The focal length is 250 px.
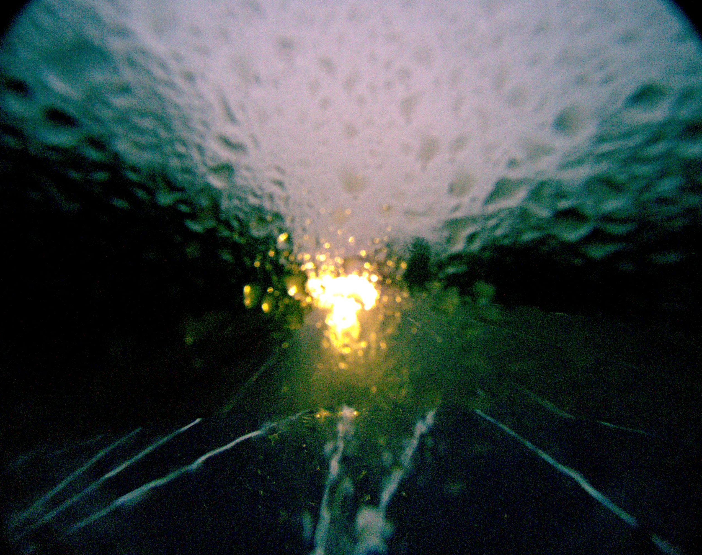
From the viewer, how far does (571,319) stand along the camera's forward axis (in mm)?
8810

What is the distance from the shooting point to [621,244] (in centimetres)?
1512

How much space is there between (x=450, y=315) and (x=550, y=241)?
39.4ft

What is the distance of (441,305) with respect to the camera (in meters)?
14.4

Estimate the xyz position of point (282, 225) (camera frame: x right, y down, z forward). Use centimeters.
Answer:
(-1646, -1228, 6043)

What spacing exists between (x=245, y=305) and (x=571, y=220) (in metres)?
22.0

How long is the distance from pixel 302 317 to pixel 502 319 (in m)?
8.20

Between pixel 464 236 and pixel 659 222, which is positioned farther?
pixel 464 236

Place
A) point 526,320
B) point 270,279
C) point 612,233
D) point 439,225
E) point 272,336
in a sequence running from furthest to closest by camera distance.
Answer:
point 439,225 > point 270,279 > point 612,233 > point 526,320 > point 272,336

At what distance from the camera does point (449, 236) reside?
161ft

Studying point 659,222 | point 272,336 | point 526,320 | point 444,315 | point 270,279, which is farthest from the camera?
point 270,279

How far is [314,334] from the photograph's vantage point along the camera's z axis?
7746 mm

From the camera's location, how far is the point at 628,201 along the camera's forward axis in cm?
1460

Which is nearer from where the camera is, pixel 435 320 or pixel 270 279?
pixel 435 320

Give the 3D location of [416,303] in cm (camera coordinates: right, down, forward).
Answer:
(392, 162, 1530)

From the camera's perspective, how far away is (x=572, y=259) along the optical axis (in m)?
17.0

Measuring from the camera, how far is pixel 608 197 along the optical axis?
1560cm

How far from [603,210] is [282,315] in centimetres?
2024

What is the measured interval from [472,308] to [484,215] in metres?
33.0

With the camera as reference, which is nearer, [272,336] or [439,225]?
[272,336]

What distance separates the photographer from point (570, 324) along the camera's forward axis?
26.3 feet

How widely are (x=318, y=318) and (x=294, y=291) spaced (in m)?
16.9

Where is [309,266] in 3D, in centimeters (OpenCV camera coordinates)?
(-958, -237, 5679)
